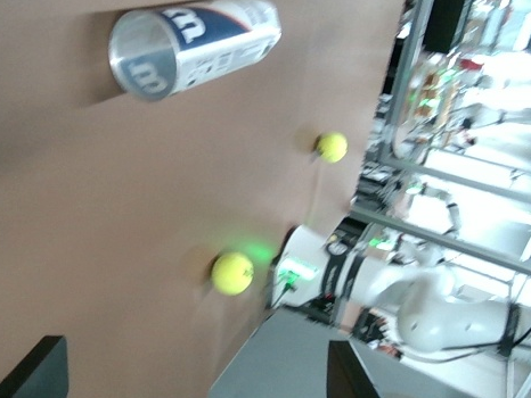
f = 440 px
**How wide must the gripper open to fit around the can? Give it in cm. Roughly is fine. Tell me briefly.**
Probably around 7 cm.

